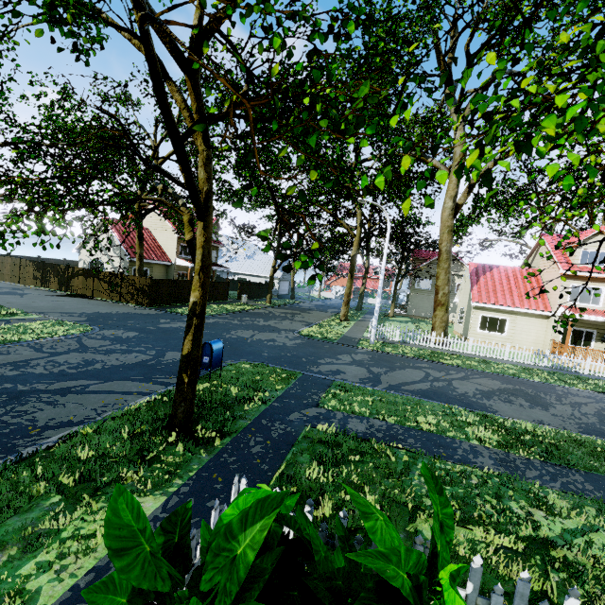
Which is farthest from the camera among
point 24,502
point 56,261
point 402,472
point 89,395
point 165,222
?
point 56,261

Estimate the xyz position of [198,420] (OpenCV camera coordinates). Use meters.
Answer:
(-2.36, 2.68, 6.89)

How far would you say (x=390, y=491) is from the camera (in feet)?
17.5

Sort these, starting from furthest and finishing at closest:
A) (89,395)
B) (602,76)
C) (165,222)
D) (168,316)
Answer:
(165,222), (168,316), (89,395), (602,76)

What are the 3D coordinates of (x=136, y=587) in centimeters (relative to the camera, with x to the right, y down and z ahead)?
(-77, 133, 141)

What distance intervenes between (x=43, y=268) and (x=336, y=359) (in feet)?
88.5

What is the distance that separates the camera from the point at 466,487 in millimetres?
5766

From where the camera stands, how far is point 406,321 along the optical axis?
114 feet

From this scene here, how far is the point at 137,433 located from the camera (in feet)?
20.3

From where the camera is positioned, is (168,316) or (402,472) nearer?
(402,472)

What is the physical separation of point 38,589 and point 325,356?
40.4 feet

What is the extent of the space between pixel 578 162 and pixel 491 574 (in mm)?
4713

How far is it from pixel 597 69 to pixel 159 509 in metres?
6.83

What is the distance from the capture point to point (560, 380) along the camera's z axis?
16.2m

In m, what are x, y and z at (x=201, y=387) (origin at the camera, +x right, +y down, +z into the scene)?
(-2.97, 2.50, 8.93)

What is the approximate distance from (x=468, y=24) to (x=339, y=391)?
23.4m

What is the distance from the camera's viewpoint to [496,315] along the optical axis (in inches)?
919

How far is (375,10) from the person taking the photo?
2319 centimetres

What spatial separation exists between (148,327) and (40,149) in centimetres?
1230

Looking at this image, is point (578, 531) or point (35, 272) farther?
point (35, 272)

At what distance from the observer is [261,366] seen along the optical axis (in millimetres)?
11789

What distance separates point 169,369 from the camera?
34.1ft
